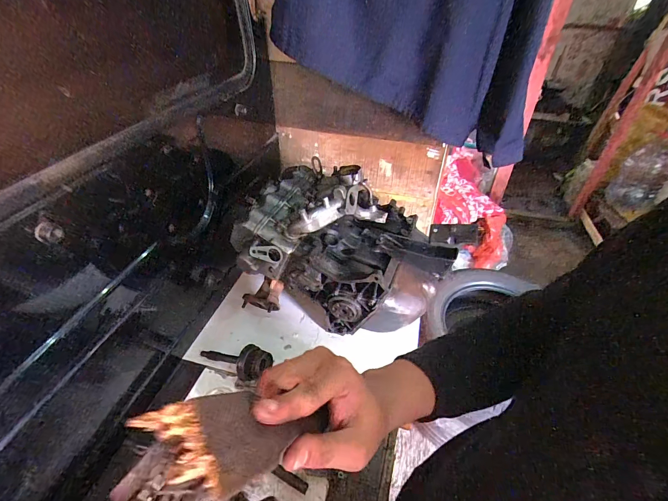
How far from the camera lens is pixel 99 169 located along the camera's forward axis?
0.506m

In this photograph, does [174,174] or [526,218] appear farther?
[526,218]

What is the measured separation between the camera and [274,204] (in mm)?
793

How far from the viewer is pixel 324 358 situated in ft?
0.832

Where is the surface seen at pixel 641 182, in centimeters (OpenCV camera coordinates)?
(164.0, -36.5, 175.9)

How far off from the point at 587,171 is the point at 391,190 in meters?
1.732

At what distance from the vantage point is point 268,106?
3.272 ft

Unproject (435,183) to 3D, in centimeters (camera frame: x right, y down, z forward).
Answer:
(31.1, -20.5, 101.2)

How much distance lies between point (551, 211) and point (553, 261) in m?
0.351

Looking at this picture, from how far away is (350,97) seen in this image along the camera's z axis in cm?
90.7

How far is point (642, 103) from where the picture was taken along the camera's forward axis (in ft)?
5.370

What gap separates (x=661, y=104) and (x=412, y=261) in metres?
1.822

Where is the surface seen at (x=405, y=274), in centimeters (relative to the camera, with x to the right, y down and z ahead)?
(17.4, 5.9, 80.0)

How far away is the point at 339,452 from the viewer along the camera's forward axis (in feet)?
0.742

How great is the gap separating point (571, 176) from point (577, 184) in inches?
2.64

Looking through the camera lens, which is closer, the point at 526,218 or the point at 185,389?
the point at 185,389

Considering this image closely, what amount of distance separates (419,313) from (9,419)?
74.6 cm

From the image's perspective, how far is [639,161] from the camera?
5.714 ft

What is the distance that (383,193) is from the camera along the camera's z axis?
106.3cm

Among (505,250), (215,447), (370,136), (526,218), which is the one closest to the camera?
(215,447)

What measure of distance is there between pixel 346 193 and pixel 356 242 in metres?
0.131

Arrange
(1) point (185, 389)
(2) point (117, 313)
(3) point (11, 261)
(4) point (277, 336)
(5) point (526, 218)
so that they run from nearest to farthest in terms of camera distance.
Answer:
(3) point (11, 261) → (2) point (117, 313) → (1) point (185, 389) → (4) point (277, 336) → (5) point (526, 218)

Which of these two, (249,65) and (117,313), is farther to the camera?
(249,65)
